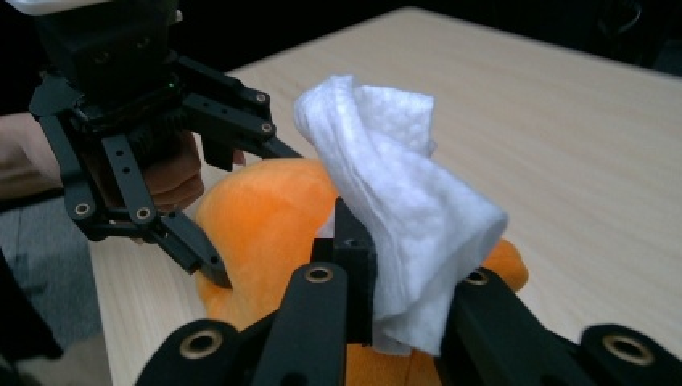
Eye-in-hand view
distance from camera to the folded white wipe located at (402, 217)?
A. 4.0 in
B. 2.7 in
B
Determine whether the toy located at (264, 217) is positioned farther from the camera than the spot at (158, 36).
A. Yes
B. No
B
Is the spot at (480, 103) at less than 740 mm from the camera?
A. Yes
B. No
A
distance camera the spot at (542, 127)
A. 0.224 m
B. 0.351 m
B
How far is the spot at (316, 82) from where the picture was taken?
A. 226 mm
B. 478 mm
B
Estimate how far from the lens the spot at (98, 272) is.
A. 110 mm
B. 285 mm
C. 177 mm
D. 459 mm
B
